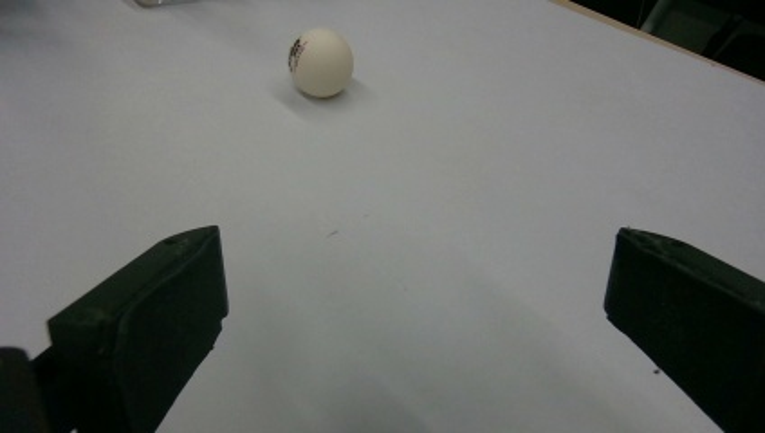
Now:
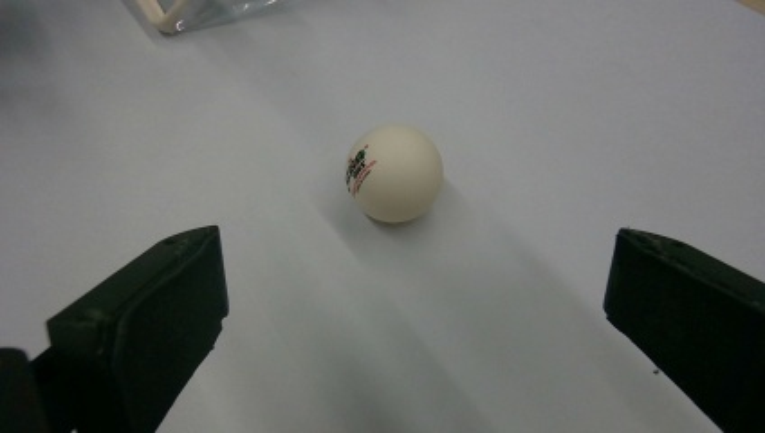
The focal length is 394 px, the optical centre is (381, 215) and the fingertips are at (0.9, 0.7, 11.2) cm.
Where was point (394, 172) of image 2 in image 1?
[321, 51]
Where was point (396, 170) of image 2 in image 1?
[321, 50]
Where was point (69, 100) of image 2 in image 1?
[69, 39]
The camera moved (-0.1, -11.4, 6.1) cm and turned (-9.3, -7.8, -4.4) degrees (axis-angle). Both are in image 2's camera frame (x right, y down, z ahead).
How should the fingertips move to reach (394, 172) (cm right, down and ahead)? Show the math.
Match in image 1: (321, 51)
Lens distortion: small
Corrected for the turn = (321, 51) rotated by (9.3, 7.8, 4.4) degrees = (389, -31)
Shift in y = -31 - 172 = -203 px
Pixels from centre = -31 - 215 = -246 px
Depth = (focal length * move down - pixels from centre * move ahead) / shift = (394 * (-11.4) - (-246) * 6.1) / (-203) = (-4491.6 - (-1500.6)) / (-203) = -2991 / (-203) = 14.7 cm
Right of the camera = (x - centre x) * depth / focal length = (394 - 381) * 14.7 / 394 = 0.5 cm
Down from the camera = (y - centre y) * depth / focal length = (172 - 215) * 14.7 / 394 = -1.6 cm
From the fingertips = (right, down, depth) - fingertips = (0.5, -1.6, 14.7) - (0.9, 0.7, 11.2) = (-0.4, -2.3, 3.5) cm
Between the fingers? no
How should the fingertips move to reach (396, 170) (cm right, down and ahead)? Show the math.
Match in image 1: (321, 50)
Lens distortion: small
Corrected for the turn = (321, 50) rotated by (9.3, 7.8, 4.4) degrees = (389, -32)
Shift in y = -32 - 170 = -202 px
Pixels from centre = -32 - 215 = -247 px
Depth = (focal length * move down - pixels from centre * move ahead) / shift = (394 * (-11.4) - (-247) * 6.1) / (-202) = (-4491.6 - (-1506.7)) / (-202) = -2984.9 / (-202) = 14.8 cm
Right of the camera = (x - centre x) * depth / focal length = (396 - 381) * 14.8 / 394 = 0.6 cm
Down from the camera = (y - centre y) * depth / focal length = (170 - 215) * 14.8 / 394 = -1.7 cm
From the fingertips = (right, down, depth) - fingertips = (0.6, -1.7, 14.8) - (0.9, 0.7, 11.2) = (-0.3, -2.4, 3.6) cm
Between the fingers? no
